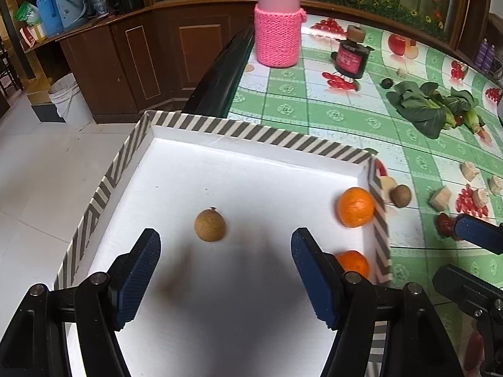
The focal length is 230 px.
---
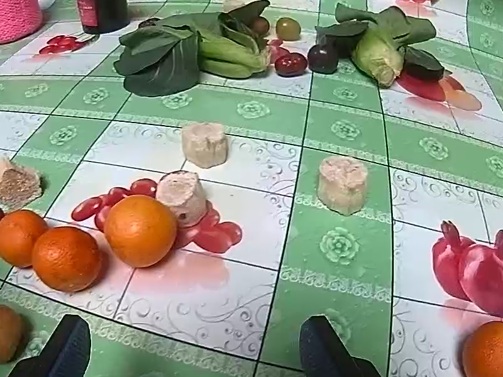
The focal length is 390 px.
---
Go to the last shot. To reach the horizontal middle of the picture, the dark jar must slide right.
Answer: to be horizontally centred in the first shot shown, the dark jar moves left.
